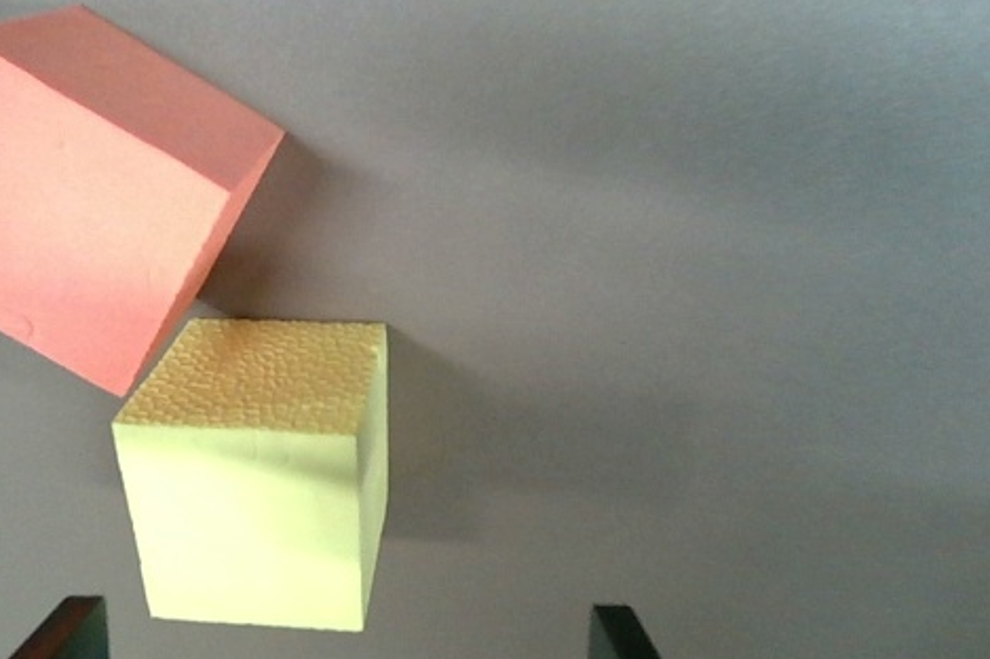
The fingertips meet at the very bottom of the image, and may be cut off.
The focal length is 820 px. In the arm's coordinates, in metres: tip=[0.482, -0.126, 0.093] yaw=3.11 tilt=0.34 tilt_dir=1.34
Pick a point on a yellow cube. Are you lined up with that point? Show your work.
Yellow cube: pixel (258, 503)
Spot straight below the gripper: (377, 479)
Offset right in the picture ~ -0.028 m
Offset up in the picture ~ 0.002 m
Picture right, in the arm's axes = (cos(yaw), sin(yaw)) = (cos(3.11), sin(3.11)) = (-1.000, 0.032)
Picture up, in the arm's axes = (-sin(yaw), cos(yaw)) = (-0.032, -1.000)
Move = offset right * picture right + offset up * picture up = -0.028 * (-1.000, 0.032) + 0.002 * (-0.032, -1.000) = (0.028, -0.003) m
Goal = tip + move = (0.482, -0.126) + (0.028, -0.003) = (0.510, -0.129) m
Distance to move = sqrt(0.028**2 + (-0.003)**2) = 0.028 m
Lined up (within 0.02 m)? 0.028 >= 0.02, so no
